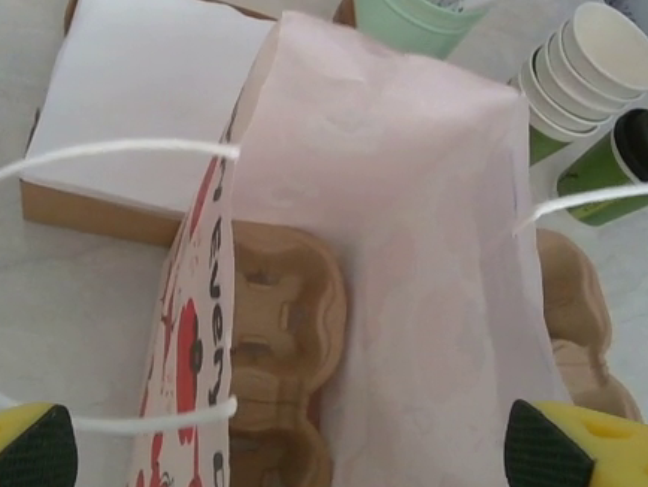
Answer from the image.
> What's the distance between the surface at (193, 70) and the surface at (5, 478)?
~407 mm.
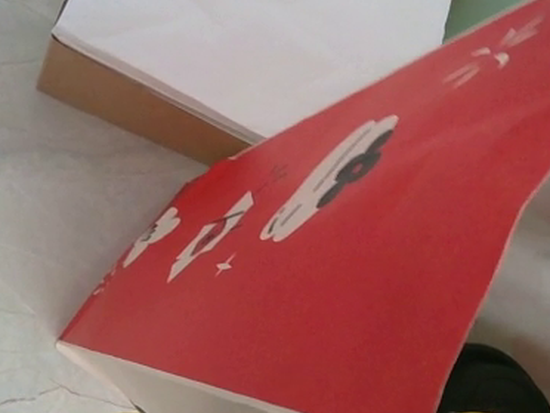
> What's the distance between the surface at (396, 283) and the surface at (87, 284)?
~243 mm.
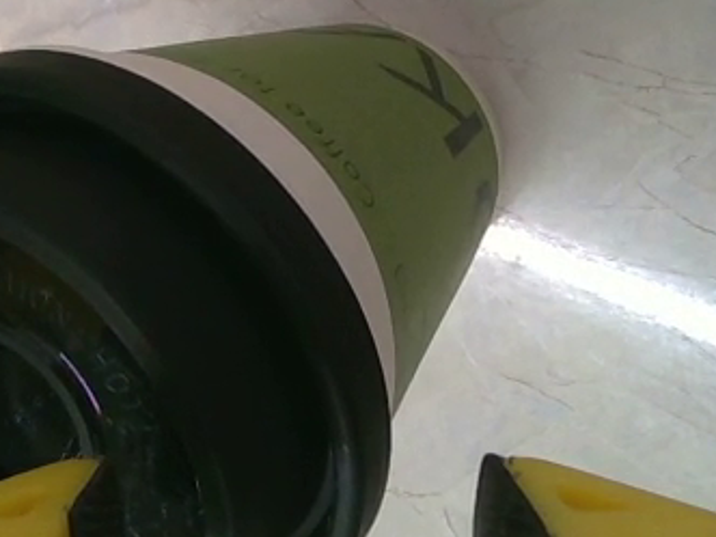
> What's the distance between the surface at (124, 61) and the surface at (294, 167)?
~26 mm.
